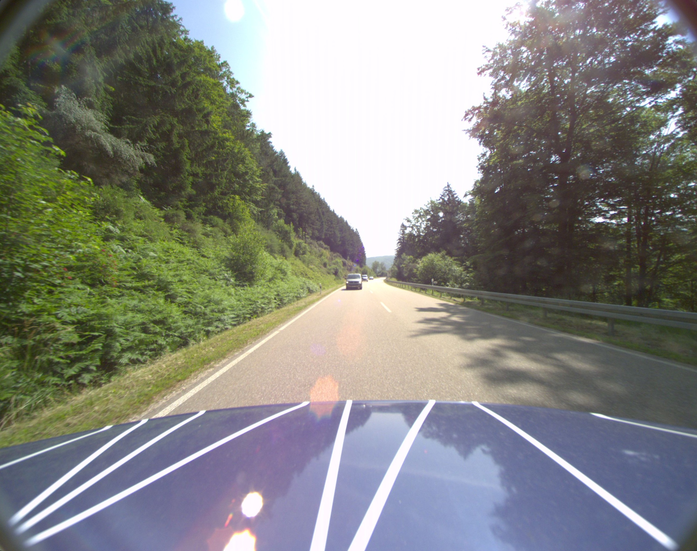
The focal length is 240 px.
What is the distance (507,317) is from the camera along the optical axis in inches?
362

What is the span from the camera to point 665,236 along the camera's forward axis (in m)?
27.2

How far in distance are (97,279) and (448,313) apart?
1147cm

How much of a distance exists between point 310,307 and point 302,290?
8669 millimetres

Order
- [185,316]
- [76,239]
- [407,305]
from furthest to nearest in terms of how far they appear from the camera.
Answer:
[407,305], [185,316], [76,239]

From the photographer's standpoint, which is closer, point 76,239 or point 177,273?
point 76,239

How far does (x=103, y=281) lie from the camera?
5706mm

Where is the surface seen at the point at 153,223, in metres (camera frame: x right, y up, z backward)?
(-9.59, 2.65, -11.93)

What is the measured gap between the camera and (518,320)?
8.55 m

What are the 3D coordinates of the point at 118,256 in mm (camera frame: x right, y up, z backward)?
(-6918, 658, -7320)

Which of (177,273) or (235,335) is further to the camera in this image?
(177,273)

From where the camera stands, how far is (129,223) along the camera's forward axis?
362 inches

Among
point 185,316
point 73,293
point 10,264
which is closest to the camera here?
point 10,264

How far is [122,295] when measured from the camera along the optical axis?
6811mm

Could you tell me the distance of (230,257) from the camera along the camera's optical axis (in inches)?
615

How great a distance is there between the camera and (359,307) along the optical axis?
13.3 m

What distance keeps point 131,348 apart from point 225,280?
8258 mm

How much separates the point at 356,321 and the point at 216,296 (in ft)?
19.0

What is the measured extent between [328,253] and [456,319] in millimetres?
71713

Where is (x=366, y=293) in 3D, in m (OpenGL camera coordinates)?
(1.55, -1.43, -22.20)

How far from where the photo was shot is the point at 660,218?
2618cm

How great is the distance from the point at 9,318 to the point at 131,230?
6.89 m

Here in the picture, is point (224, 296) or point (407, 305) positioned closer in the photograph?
point (224, 296)
